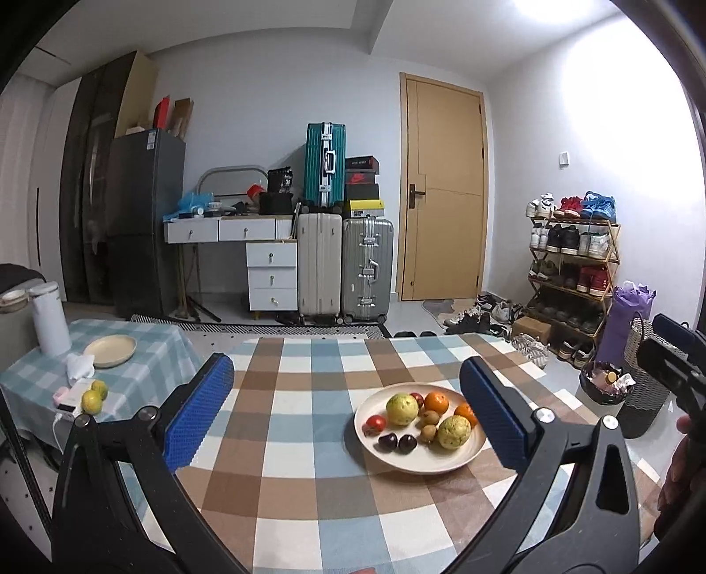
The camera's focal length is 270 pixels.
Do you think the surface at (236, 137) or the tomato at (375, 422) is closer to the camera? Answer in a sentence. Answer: For the surface at (236, 137) versus the tomato at (375, 422), closer to the camera is the tomato at (375, 422).
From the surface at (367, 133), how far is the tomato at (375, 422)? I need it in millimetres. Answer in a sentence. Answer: Measured point to point, the surface at (367, 133) and the tomato at (375, 422) are 3285 millimetres apart.
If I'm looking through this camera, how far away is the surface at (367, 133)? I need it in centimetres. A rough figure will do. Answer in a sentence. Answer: The surface at (367, 133) appears at a camera distance of 302 centimetres.
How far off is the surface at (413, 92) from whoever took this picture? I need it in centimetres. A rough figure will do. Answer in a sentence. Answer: The estimated depth of the surface at (413, 92) from the camera is 297 centimetres.
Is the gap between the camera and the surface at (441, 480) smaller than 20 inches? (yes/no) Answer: yes
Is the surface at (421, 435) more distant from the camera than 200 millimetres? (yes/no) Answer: yes
